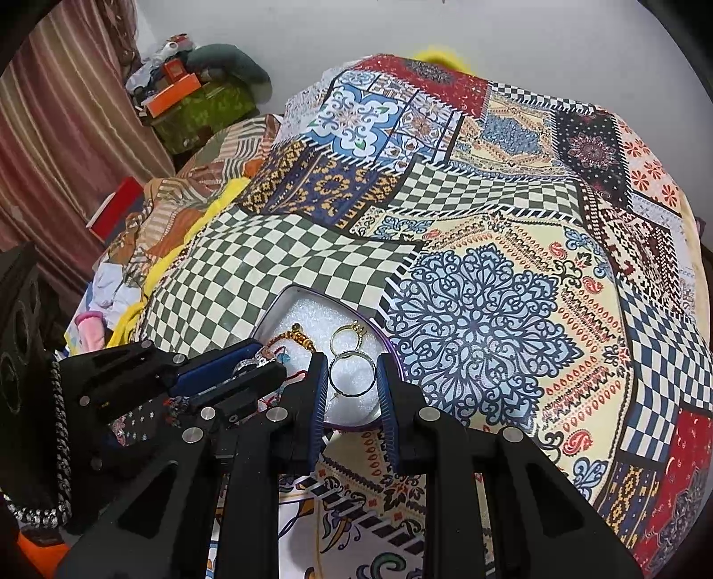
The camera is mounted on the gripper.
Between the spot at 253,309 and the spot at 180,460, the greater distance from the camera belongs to the spot at 253,309.
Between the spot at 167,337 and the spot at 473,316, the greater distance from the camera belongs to the spot at 167,337.
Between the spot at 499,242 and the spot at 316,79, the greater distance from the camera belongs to the spot at 316,79.
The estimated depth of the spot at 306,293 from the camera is 179 millimeters.
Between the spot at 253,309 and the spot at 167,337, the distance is 110 millimeters.
